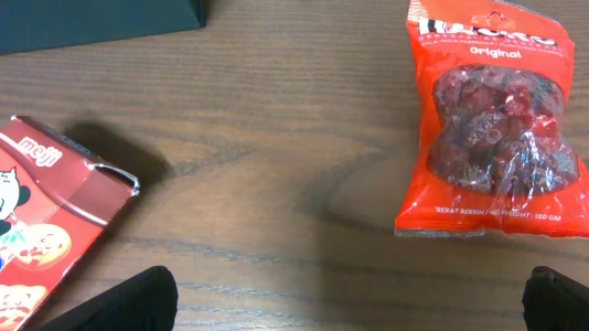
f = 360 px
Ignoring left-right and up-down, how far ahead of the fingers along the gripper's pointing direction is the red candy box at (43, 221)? 0.062 m
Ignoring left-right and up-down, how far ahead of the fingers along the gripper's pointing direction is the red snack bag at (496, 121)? 0.107 m
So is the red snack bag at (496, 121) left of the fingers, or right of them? right
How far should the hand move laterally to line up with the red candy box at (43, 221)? left by 0.138 m
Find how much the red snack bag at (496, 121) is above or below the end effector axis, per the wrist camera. up by 0.014 m
